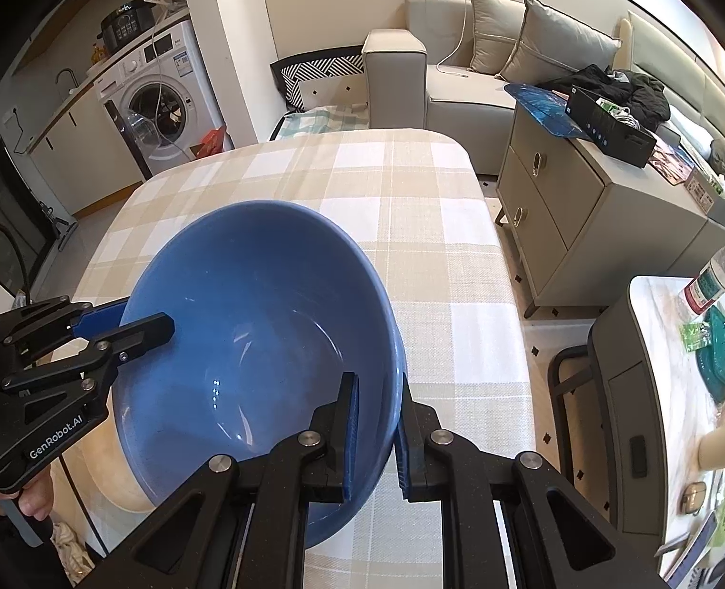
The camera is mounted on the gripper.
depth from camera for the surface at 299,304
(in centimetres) 17.0
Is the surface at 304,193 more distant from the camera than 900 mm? No
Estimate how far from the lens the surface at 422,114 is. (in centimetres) 80.3
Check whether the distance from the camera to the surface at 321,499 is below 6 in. Yes
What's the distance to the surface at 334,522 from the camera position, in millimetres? 75
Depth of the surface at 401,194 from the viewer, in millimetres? 348
